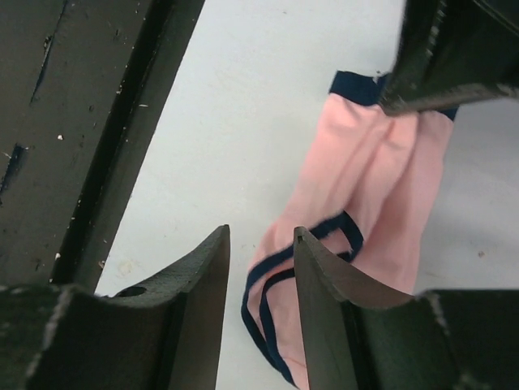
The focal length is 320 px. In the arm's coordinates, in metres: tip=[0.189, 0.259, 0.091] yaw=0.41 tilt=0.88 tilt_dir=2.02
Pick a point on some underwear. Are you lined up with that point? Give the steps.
Underwear: at (365, 194)
Going straight down, the gripper lands at: (267, 219)
Offset right in the image ≈ 0.065 m
Offset up in the image ≈ 0.016 m
Image right, in the arm's axes = (cos(yaw), sin(yaw)) = (cos(0.41), sin(0.41)) = (0.917, 0.399)
Image up, in the arm's axes = (-sin(yaw), cos(yaw)) = (-0.399, 0.917)
Move = offset right · image right + offset up · image up = 0.065 · (0.917, 0.399) + 0.016 · (-0.399, 0.917) = (0.053, 0.041) m
New position = tip + move = (0.189, 0.259) + (0.053, 0.041) = (0.242, 0.300) m
Length of the move = √(0.053² + 0.041²) = 0.067 m
Lined up (within 0.02 m)? 0.067 ≥ 0.02, so no
